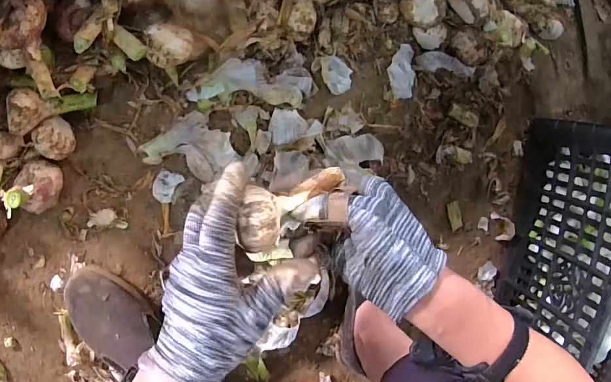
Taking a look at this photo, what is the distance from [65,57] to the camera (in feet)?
1.136

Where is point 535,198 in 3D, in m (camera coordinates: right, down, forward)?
(0.345, -0.007, 0.530)

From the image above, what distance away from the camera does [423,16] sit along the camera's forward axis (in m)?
0.415

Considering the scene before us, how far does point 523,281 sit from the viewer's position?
1.766ft

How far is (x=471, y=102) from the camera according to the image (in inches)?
20.00

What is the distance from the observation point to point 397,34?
1.545ft

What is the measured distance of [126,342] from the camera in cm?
39.9

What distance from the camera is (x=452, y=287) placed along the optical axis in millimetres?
257

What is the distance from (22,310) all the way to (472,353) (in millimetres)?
517

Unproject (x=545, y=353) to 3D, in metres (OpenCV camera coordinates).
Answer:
(0.200, 0.114, 0.262)

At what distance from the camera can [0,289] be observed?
397 millimetres

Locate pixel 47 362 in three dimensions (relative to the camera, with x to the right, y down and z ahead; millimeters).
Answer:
(-349, 224, 425)

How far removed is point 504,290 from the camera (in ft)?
1.833

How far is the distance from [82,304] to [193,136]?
22.8cm
